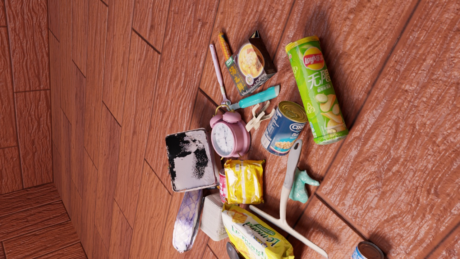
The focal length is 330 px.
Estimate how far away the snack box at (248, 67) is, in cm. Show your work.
Edge pixels: (258, 30), (241, 96)
Physical size ≈ 17.1 cm
Apparent size = √((258 - 241)² + (96 - 30)²) = 68 px
Depth = focal length · physical size / apparent size = 330 · 17.1 / 68 = 83.0 cm
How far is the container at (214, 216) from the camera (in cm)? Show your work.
Edge pixels: (209, 195), (215, 241)
Physical size ≈ 14.4 cm
Apparent size = √((215 - 209)² + (241 - 195)²) = 46 px
Depth = focal length · physical size / apparent size = 330 · 14.4 / 46 = 103.3 cm
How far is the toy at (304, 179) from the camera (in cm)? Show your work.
Edge pixels: (306, 170), (296, 200)
Physical size ≈ 7.6 cm
Apparent size = √((306 - 296)² + (200 - 170)²) = 32 px
Depth = focal length · physical size / apparent size = 330 · 7.6 / 32 = 78.4 cm
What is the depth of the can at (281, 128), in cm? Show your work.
Edge pixels: (297, 103), (271, 153)
Physical size ≈ 13.1 cm
Apparent size = √((297 - 271)² + (153 - 103)²) = 56 px
Depth = focal length · physical size / apparent size = 330 · 13.1 / 56 = 77.2 cm
